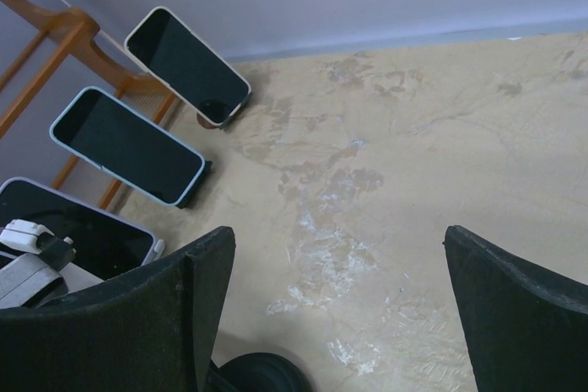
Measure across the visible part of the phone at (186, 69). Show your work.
True size ≈ 7.4 cm
Edge pixels: (169, 88), (208, 46)
Size in pixels = √((208 - 169)² + (88 - 46)²) = 57 px
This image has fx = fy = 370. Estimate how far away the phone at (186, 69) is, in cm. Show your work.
Depth = focal length · true size / size in pixels = 370 · 7.4 / 57 = 48.0 cm
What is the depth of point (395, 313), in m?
0.299
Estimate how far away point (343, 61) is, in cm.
47.4
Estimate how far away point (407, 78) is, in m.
0.415
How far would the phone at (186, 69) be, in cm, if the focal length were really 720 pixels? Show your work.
Depth = focal length · true size / size in pixels = 720 · 7.4 / 57 = 93.5 cm
